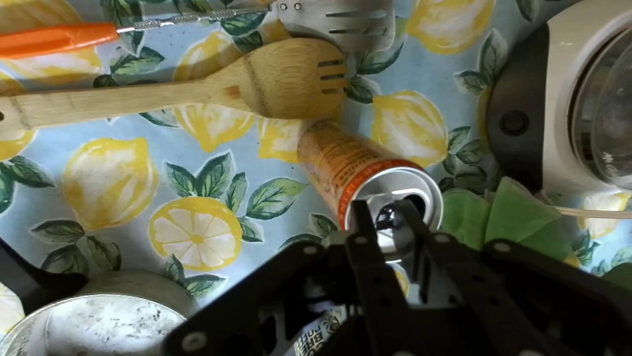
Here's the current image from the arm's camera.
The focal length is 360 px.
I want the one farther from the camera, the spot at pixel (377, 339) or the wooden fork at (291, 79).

wooden fork at (291, 79)

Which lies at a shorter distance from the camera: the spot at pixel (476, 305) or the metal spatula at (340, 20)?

spot at pixel (476, 305)

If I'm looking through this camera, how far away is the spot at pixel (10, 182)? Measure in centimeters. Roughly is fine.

28

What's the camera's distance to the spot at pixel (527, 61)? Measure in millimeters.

321

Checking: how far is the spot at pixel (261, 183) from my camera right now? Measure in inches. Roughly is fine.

13

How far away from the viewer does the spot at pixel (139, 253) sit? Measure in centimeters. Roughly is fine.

32

